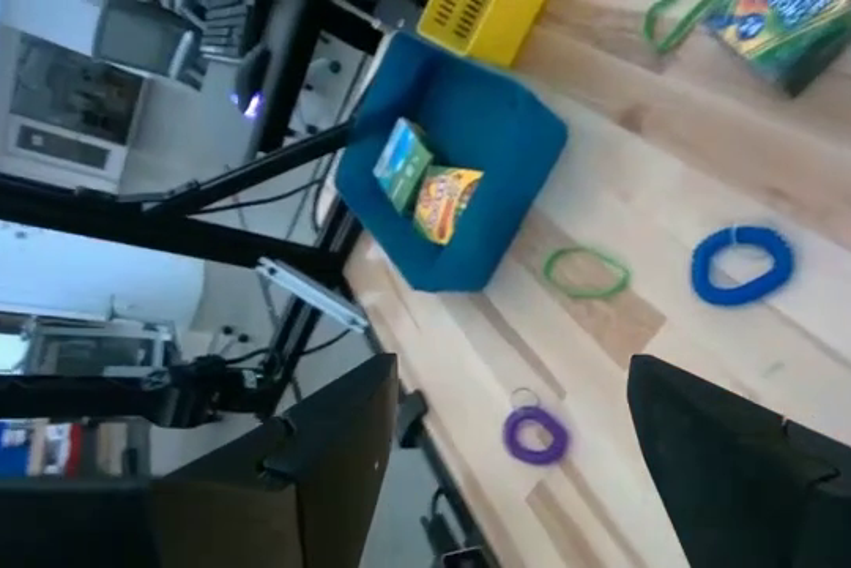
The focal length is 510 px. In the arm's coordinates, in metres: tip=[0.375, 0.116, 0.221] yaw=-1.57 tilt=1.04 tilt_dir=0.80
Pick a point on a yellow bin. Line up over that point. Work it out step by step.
Yellow bin: at (481, 29)
Going straight down, the gripper lands at: (846, 408)
Offset right in the picture ≈ -0.195 m
Offset up in the picture ≈ 0.331 m
Picture right, in the arm's axes = (cos(yaw), sin(yaw)) = (cos(-1.57), sin(-1.57)) = (0.001, -1.000)
Picture up, in the arm's axes = (-sin(yaw), cos(yaw)) = (1.000, 0.001)
Move = offset right * picture right + offset up * picture up = -0.195 * (0.001, -1.000) + 0.331 * (1.000, 0.001) = (0.331, 0.195) m
Goal = tip + move = (0.375, 0.116) + (0.331, 0.195) = (0.706, 0.311) m
Length of the move = sqrt(0.331^2 + 0.195^2) = 0.384 m
Lined up already (within 0.02 m)? 0.384 >= 0.02, so no
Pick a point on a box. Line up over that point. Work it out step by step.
Box: at (788, 33)
Going straight down, the gripper lands at: (846, 408)
Offset right in the picture ≈ 0.017 m, ignoring height (the point only appears left of the landing spot because of the viewpoint)
Offset up in the picture ≈ 0.193 m
Picture right, in the arm's axes = (cos(yaw), sin(yaw)) = (cos(-1.57), sin(-1.57)) = (0.001, -1.000)
Picture up, in the arm's axes = (-sin(yaw), cos(yaw)) = (1.000, 0.001)
Move = offset right * picture right + offset up * picture up = 0.017 * (0.001, -1.000) + 0.193 * (1.000, 0.001) = (0.193, -0.017) m
Goal = tip + move = (0.375, 0.116) + (0.193, -0.017) = (0.568, 0.099) m
Length of the move = sqrt(0.193^2 + (-0.017)^2) = 0.194 m
Lined up already (within 0.02 m)? 0.194 >= 0.02, so no
